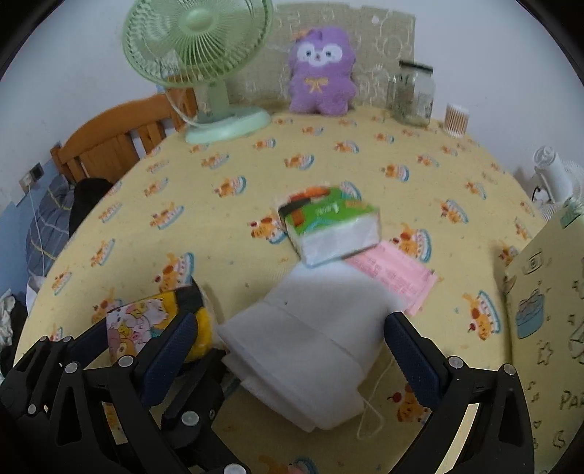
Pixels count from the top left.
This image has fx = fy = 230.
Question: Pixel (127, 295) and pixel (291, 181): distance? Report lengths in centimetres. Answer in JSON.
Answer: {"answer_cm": 19.0}

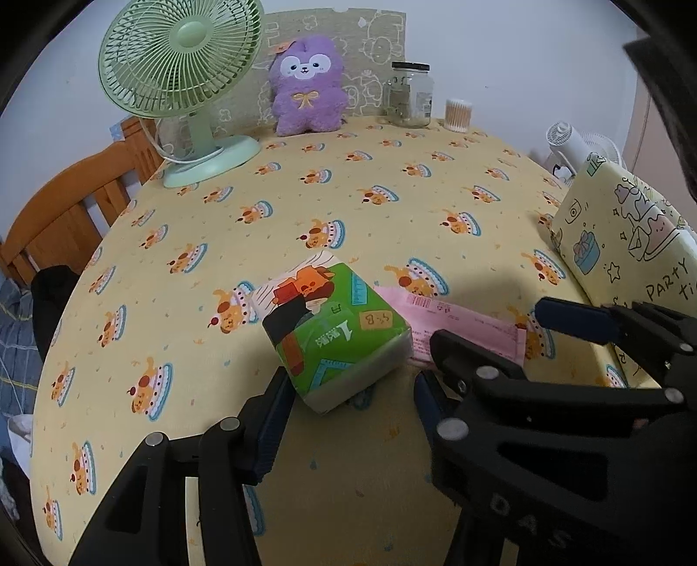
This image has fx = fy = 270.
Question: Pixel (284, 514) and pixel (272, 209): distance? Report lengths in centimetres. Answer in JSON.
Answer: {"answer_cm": 23.5}

